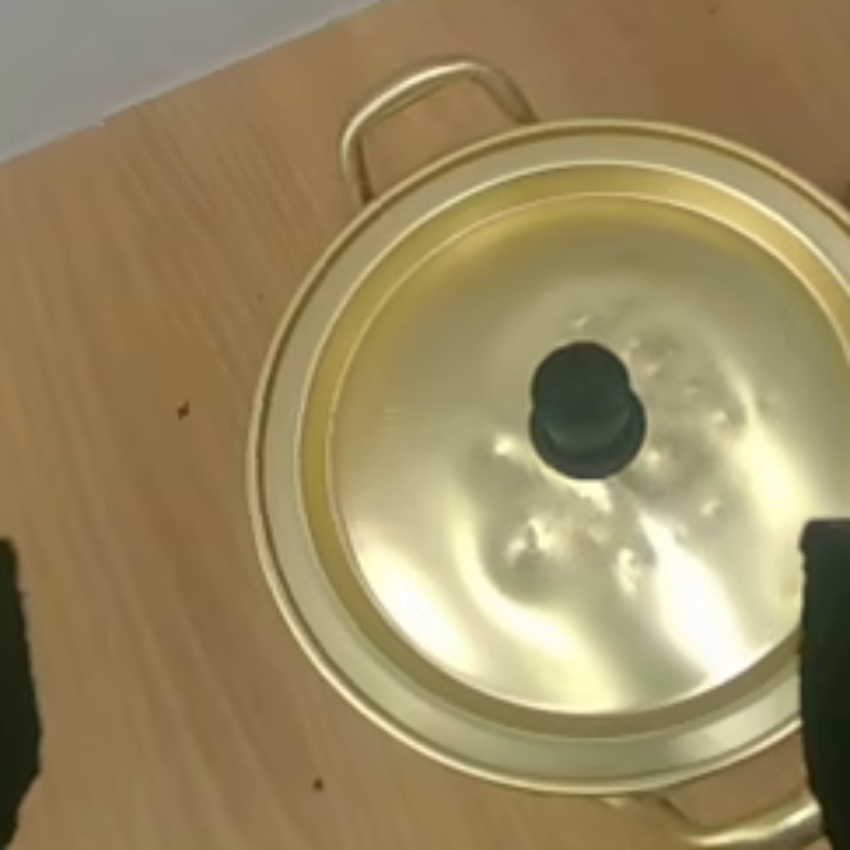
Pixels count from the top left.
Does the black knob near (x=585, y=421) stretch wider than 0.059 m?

no

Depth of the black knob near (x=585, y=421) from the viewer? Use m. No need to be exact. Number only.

0.31

